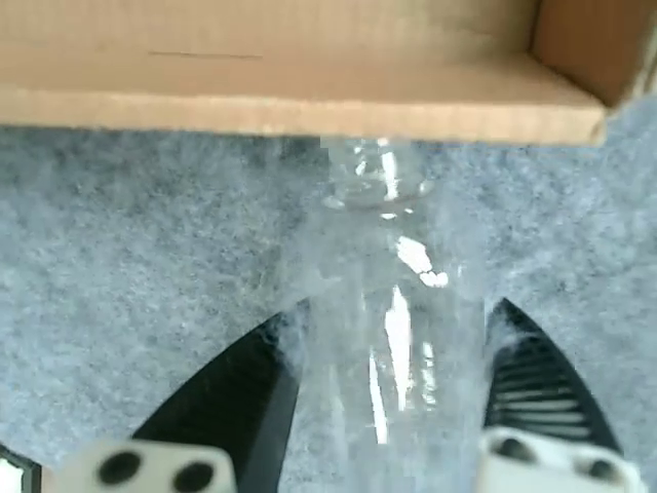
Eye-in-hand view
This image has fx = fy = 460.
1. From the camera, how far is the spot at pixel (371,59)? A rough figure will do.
11 centimeters
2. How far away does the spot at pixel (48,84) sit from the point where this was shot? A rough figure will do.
8 centimeters
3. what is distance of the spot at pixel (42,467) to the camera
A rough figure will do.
18 centimeters
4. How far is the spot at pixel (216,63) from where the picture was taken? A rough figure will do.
10 centimeters
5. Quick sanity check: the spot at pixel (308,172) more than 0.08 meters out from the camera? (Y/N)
Y
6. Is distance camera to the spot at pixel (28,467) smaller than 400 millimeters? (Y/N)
Y
